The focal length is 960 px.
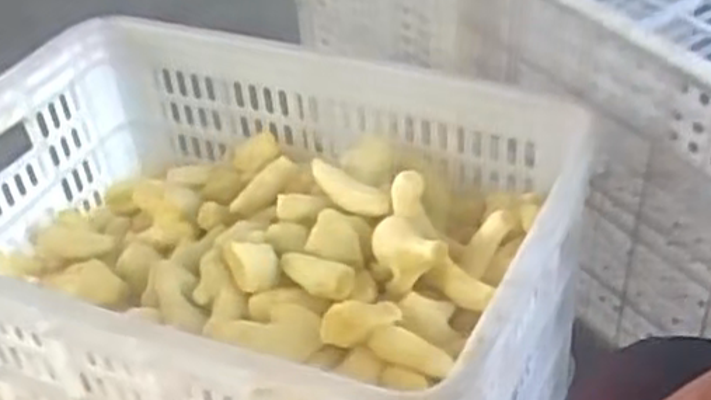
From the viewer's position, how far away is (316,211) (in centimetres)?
84.5

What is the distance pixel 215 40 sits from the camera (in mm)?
933

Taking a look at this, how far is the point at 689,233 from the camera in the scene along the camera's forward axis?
0.769m

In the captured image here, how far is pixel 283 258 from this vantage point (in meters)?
0.796

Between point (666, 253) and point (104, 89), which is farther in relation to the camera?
point (104, 89)

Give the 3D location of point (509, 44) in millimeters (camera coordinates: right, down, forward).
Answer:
(142, -142, 888)

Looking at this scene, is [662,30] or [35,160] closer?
[662,30]

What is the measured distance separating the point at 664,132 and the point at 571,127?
75 mm

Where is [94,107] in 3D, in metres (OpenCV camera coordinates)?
(-0.260, -0.091, 0.989)

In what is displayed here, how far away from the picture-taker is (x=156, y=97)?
0.990m

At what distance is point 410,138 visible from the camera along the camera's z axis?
90.9 centimetres

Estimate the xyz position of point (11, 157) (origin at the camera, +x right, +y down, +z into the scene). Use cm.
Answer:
(-31.4, -3.7, 90.7)

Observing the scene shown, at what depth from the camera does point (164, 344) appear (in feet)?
1.949

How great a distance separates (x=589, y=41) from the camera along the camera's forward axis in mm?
814

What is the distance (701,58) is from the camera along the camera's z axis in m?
0.739

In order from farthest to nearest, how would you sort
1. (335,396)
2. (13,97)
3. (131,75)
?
(131,75), (13,97), (335,396)

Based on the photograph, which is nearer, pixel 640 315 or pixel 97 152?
pixel 640 315

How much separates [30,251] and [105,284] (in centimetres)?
11.1

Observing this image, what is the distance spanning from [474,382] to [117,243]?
460mm

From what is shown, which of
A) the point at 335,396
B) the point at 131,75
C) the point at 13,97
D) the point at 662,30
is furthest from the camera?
the point at 131,75

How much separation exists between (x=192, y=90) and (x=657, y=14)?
1.472 ft

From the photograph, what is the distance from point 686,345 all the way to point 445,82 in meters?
0.465
